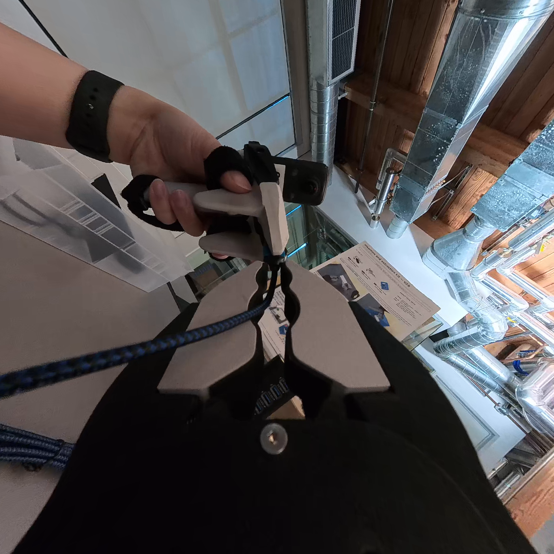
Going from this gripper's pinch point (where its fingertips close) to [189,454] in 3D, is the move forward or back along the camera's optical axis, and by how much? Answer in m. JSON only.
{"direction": "back", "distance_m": 0.097}

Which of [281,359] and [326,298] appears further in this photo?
[281,359]

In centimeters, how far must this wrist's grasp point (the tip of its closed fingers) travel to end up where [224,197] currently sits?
6.0

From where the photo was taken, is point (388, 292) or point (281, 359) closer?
point (281, 359)

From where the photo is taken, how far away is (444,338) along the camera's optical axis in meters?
2.994

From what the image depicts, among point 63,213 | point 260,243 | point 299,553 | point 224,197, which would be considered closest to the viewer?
point 299,553

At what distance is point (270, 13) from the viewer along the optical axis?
2.371 meters

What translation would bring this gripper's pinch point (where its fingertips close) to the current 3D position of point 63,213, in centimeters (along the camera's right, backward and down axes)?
(-26.1, -14.0, -7.0)

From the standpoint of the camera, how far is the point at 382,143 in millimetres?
3161

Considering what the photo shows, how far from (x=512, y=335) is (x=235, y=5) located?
450.5 centimetres

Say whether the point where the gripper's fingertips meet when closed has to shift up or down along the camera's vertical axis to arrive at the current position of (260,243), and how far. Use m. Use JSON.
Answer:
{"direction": "up", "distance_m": 0.019}

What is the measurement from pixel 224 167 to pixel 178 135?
6.0 centimetres

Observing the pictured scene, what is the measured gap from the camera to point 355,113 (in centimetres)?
318.2

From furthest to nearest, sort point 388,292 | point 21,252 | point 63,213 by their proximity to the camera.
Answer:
point 388,292 > point 63,213 > point 21,252

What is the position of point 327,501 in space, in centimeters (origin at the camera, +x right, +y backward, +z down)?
(0.9, -4.2, 4.0)

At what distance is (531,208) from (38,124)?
2513 millimetres

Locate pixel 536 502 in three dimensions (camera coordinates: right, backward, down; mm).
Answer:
(2127, -1907, 1850)

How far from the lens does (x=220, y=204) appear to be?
0.498 ft

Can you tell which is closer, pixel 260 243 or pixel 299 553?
pixel 299 553

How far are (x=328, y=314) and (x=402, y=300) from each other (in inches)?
24.38

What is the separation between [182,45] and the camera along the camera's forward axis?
216.6cm

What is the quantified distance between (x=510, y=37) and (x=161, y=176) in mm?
2038

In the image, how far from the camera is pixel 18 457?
0.489 feet

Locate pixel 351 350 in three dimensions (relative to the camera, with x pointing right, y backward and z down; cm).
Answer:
(2.4, -7.5, 2.4)

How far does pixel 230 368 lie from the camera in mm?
69

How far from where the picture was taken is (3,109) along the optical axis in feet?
0.526

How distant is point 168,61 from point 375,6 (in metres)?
2.077
